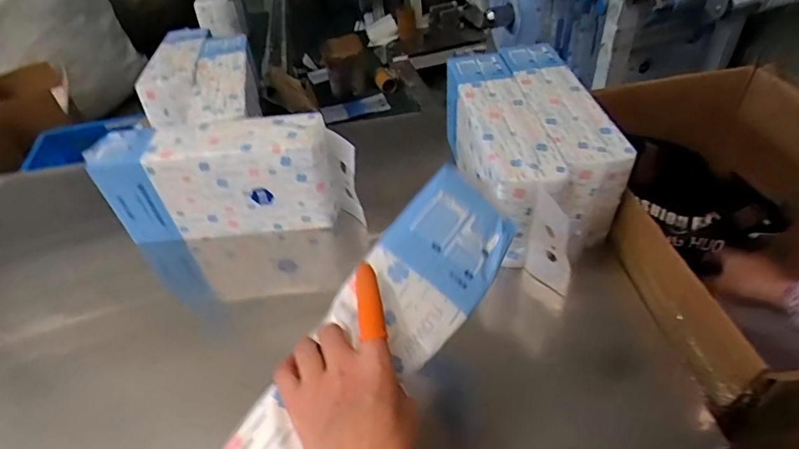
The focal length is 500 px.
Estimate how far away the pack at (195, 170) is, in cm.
75.1
